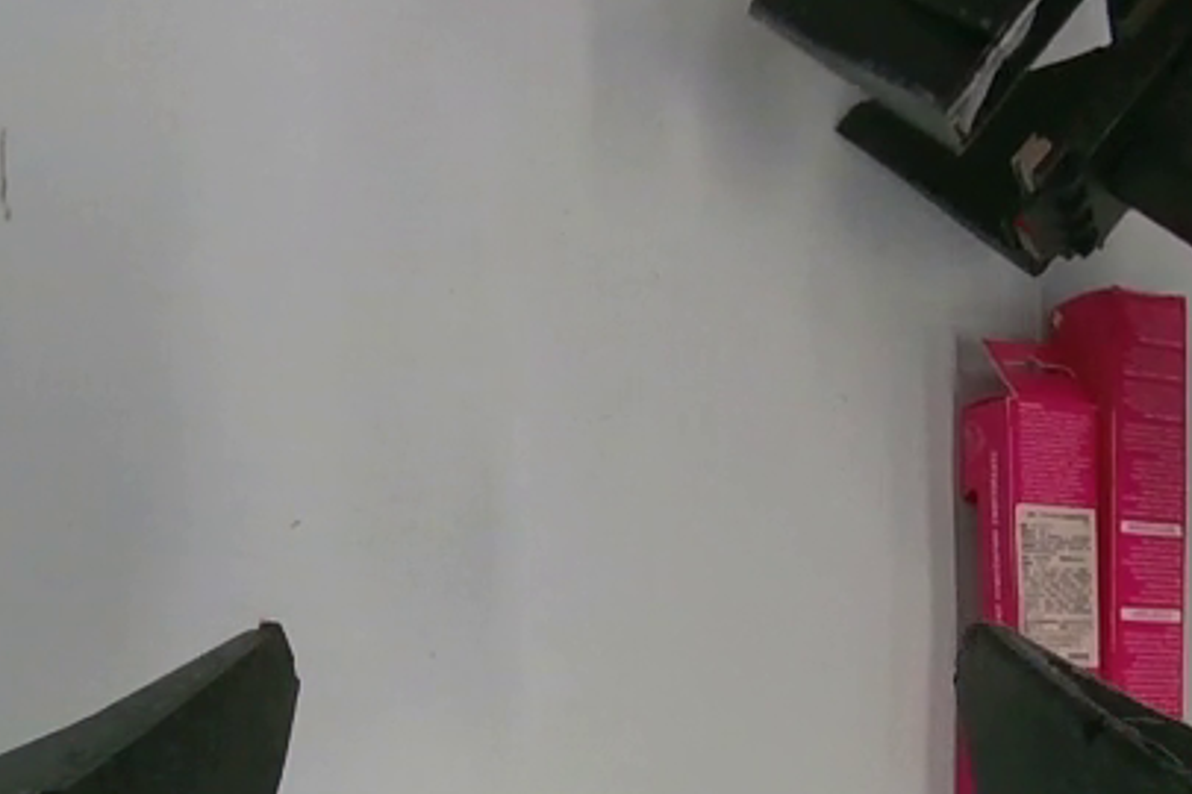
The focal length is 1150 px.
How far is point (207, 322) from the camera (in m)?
0.329
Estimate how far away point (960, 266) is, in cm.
42.1
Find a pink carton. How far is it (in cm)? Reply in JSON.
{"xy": [1025, 442], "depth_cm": 38.8}
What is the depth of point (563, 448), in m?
0.364
